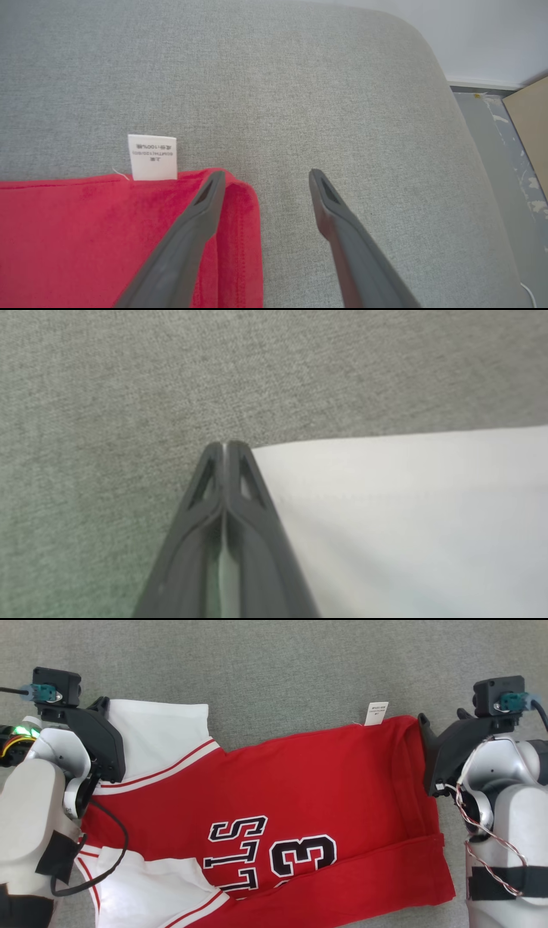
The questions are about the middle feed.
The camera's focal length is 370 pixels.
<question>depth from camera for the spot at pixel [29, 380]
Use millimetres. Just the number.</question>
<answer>97</answer>
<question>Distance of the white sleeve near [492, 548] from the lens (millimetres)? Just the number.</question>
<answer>102</answer>
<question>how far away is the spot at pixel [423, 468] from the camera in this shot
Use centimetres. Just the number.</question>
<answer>10.6</answer>
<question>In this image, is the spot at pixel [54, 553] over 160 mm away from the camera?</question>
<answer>No</answer>
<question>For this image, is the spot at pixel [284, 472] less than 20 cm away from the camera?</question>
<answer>Yes</answer>
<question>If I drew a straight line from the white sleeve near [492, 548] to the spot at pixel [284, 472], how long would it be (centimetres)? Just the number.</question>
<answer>5.6</answer>
